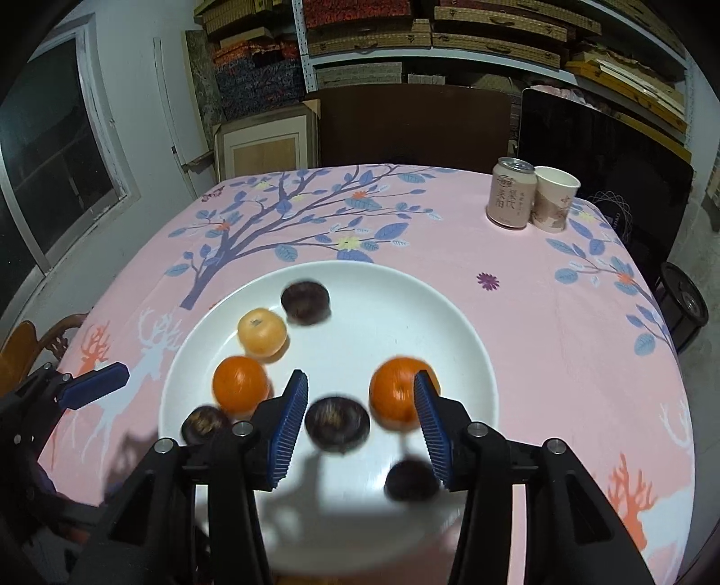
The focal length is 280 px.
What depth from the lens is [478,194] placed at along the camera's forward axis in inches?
15.89

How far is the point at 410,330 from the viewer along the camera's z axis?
23.1cm

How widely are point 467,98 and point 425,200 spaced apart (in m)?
0.844

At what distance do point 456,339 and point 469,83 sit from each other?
1.201 metres

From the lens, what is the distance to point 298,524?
0.137m

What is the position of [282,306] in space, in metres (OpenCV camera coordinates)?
(-0.070, -0.001, 0.238)

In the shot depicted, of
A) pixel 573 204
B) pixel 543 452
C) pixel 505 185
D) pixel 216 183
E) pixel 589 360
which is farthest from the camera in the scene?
pixel 216 183

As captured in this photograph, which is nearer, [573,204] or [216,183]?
[573,204]

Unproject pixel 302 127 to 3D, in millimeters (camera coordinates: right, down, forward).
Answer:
(-270, -808, 1037)

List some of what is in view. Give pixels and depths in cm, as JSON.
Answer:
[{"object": "paper cup", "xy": [554, 198], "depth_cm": 28.6}, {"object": "dark fruit", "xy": [338, 423], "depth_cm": 16.4}, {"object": "drink can", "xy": [511, 198], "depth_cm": 30.6}, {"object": "white plate", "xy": [450, 315], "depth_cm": 21.3}]

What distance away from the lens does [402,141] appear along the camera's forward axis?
101.5 centimetres

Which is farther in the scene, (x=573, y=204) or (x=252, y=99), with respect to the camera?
(x=252, y=99)

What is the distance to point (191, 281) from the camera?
0.323 metres

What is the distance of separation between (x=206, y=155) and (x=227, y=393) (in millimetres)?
1577

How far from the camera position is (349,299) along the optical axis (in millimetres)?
255

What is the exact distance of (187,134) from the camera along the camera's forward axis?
104.0 cm

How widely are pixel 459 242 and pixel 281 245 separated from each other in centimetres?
22.9

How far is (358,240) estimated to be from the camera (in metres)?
0.341
